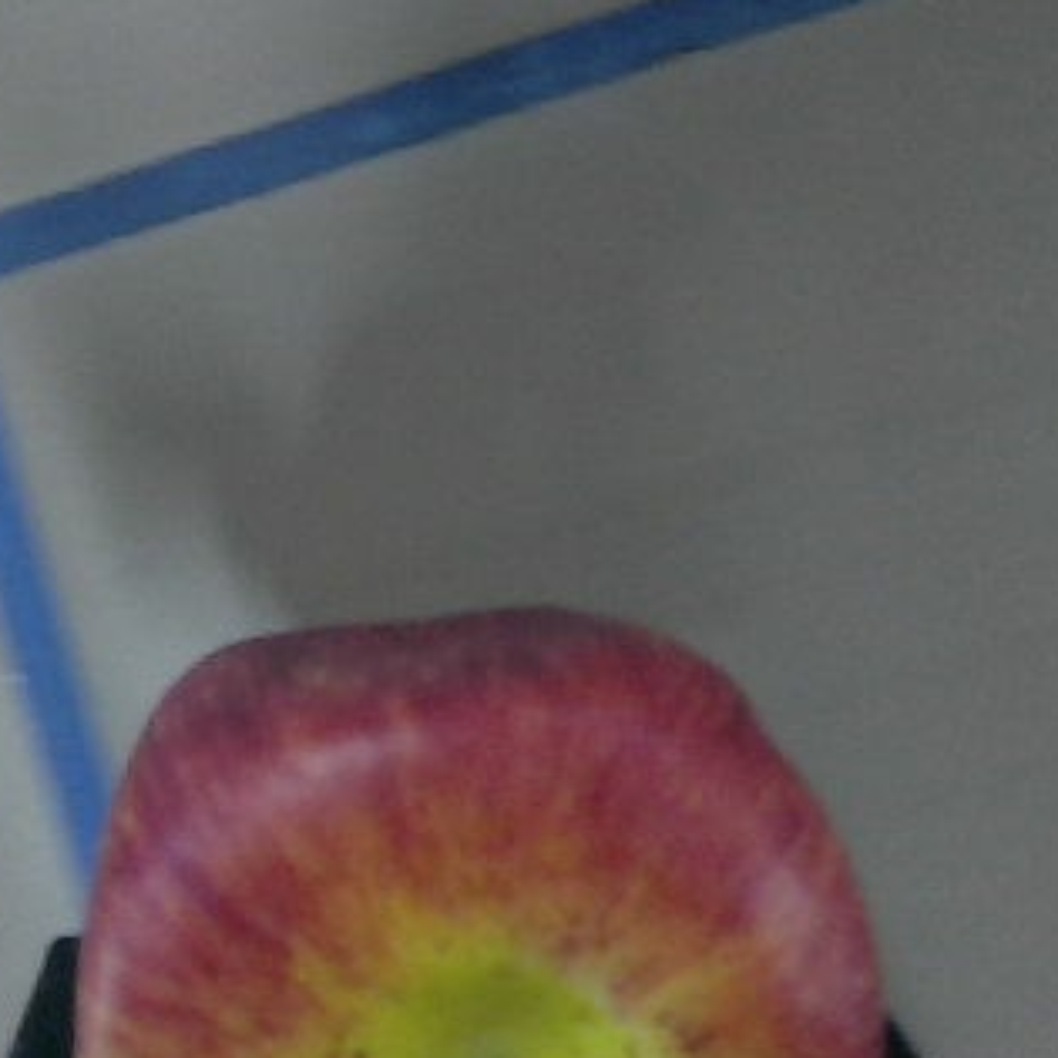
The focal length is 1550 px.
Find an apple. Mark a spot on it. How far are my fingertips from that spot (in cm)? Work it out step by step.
Where the fingertips would meet: pixel (454, 994), depth ≈ 16.0 cm
Apple: pixel (478, 935), depth ≈ 14.2 cm
Ahead = object depth - fingertip depth = 14.2 - 16.0 = -1.8 cm
Right of the fingertips ≈ 0.1 cm
Down from the fingertips ≈ -1.2 cm
Straight-line distance = √(ahead² + right² + down²) = √((-1.8)² + 0.1² + (-1.2)²) = 2.2 cm
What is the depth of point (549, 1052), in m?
0.141
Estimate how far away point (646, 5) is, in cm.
23.1
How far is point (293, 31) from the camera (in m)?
0.232
